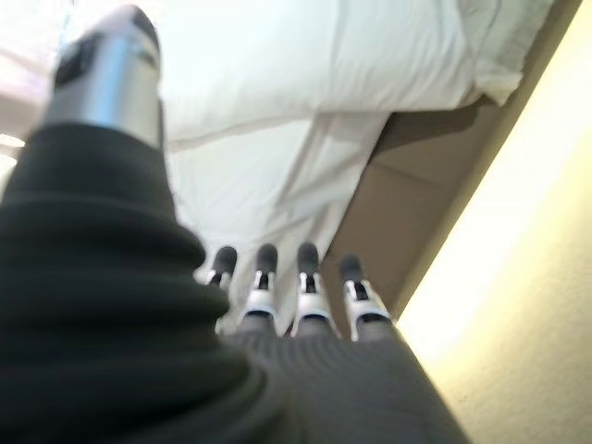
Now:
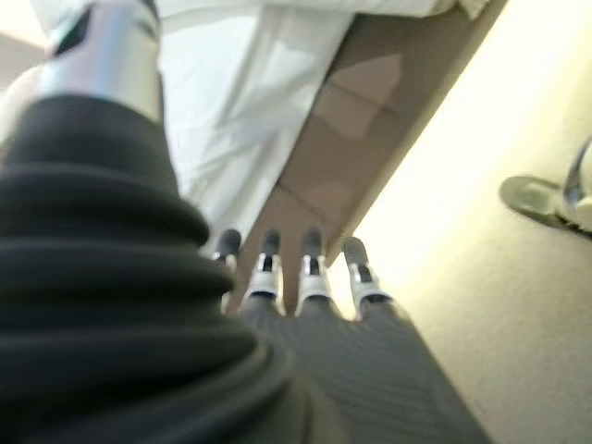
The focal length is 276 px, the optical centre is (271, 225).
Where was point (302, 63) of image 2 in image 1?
[349, 150]
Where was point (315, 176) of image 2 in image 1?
[365, 243]
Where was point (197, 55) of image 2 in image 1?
[264, 150]
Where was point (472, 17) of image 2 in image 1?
[500, 104]
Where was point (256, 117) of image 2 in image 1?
[309, 195]
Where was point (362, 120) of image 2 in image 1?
[406, 193]
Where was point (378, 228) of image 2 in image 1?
[437, 296]
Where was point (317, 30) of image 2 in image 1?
[359, 126]
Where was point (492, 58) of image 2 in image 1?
[537, 131]
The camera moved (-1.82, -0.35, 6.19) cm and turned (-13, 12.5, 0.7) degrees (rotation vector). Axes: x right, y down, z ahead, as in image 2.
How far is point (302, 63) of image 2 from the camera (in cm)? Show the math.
Match in image 1: (349, 150)
Lens distortion: small
Corrected for the turn = (349, 150) rotated by (13, -12.5, -0.7) degrees = (289, 81)
Parallax in y = 81 - 63 = 18 px
Pixels from centre = 81 - 225 = -144 px
Depth = (focal length · move down - pixels from centre · move ahead) / parallax = (276 · (-0.35) - (-144) · 6.19) / 18 = (-96.6 - (-891.36)) / 18 = 794.76 / 18 = 44.2 cm
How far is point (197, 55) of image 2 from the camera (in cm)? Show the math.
Match in image 1: (264, 150)
Lens distortion: small
Corrected for the turn = (264, 150) rotated by (13, -12.5, -0.7) degrees = (197, 73)
Parallax in y = 73 - 55 = 18 px
Pixels from centre = 73 - 225 = -152 px
Depth = (focal length · move down - pixels from centre · move ahead) / parallax = (276 · (-0.35) - (-152) · 6.19) / 18 = (-96.6 - (-940.88)) / 18 = 844.28 / 18 = 46.9 cm
